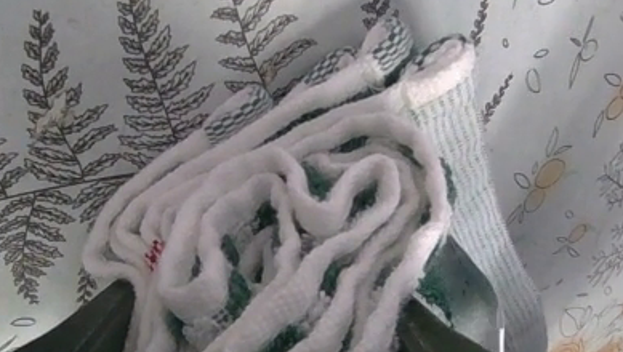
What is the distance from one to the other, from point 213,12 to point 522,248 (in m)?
0.152

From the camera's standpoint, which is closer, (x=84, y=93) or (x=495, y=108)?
(x=84, y=93)

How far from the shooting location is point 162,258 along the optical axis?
0.118 metres

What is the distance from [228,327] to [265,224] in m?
0.023

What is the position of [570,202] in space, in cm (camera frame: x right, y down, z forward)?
(8.8, 0.9, 24.0)

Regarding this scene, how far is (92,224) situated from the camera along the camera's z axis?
0.454 ft

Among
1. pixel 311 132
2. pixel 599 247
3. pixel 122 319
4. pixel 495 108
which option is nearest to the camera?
pixel 122 319

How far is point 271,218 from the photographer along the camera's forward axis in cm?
12.6

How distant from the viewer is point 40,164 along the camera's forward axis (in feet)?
0.412

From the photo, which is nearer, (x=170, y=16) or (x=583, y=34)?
(x=170, y=16)

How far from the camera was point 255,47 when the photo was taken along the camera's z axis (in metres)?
0.139

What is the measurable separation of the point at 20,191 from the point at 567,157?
0.168 m

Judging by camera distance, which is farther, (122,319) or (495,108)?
(495,108)

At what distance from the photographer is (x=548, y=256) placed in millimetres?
252

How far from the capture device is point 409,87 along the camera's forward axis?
5.44 inches

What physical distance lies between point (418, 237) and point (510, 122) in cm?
9.1

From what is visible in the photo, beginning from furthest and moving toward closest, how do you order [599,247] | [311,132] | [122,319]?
[599,247], [311,132], [122,319]

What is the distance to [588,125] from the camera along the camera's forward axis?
221 millimetres

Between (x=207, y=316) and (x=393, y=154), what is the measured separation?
0.046 metres

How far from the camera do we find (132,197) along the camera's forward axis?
5.31 inches

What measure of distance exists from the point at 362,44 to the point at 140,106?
50 millimetres

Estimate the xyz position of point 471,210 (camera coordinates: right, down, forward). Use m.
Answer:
(0.037, 0.008, 0.161)

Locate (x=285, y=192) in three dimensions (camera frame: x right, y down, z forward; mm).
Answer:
(-5, 3, 124)
